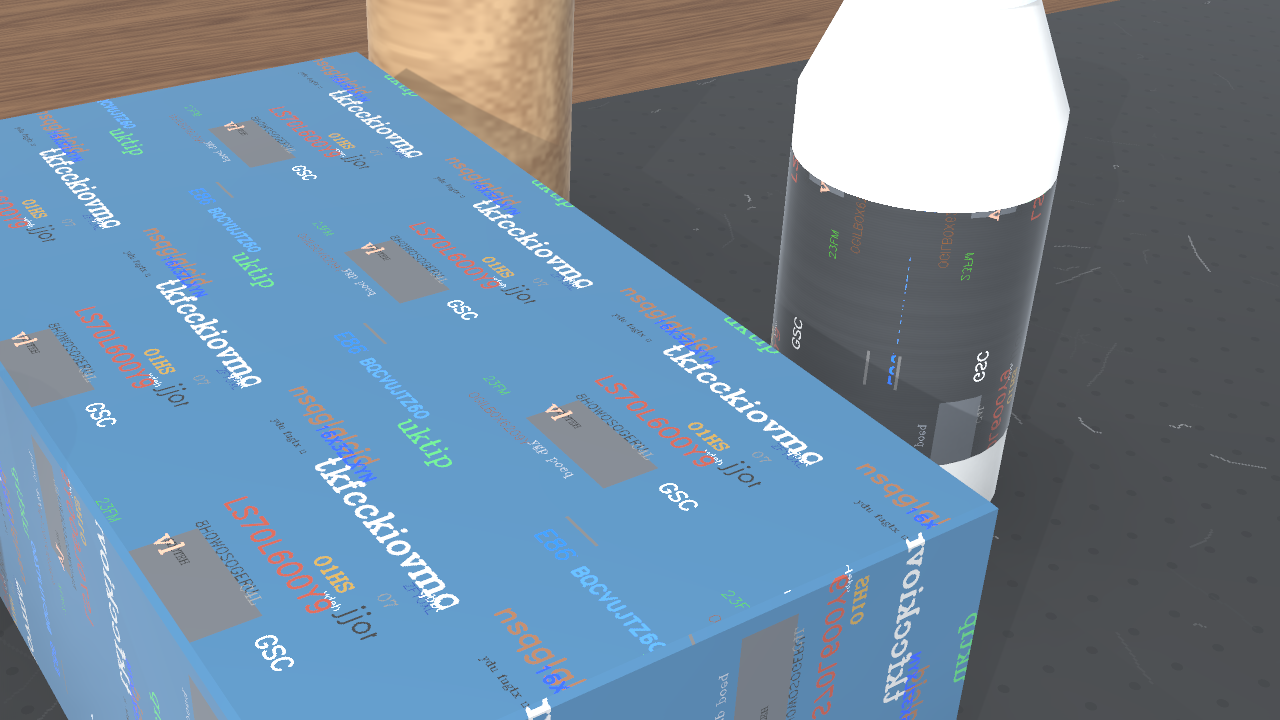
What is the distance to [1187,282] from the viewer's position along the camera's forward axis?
1.218ft

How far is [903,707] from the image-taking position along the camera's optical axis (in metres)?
0.203

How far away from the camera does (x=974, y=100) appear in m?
0.246

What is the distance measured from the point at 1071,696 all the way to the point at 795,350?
0.072m

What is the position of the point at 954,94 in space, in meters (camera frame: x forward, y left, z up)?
(0.245, -0.047, 0.040)

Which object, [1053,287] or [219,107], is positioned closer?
[219,107]

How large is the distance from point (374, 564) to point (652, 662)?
0.033 metres

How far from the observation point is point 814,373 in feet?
0.905

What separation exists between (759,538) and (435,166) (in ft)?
0.349

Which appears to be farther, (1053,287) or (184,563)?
(1053,287)

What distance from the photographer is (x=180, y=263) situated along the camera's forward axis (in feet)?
0.769

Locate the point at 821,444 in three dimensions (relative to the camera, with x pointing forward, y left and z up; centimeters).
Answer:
(20.2, -2.3, -1.0)

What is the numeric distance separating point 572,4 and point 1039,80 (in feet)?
0.392

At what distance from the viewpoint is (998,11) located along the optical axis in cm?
24.5

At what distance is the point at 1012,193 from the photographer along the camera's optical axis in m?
0.254

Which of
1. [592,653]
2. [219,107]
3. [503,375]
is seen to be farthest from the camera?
[219,107]

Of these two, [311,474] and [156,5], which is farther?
[156,5]

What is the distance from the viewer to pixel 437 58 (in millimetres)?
326

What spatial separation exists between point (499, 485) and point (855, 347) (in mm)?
94

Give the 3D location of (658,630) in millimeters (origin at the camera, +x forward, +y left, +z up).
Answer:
(171, -2, -28)

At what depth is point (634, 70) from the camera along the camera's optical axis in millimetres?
2759

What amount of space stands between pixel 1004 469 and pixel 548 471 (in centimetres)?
13.5

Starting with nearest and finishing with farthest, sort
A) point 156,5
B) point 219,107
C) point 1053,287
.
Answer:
point 219,107 → point 1053,287 → point 156,5
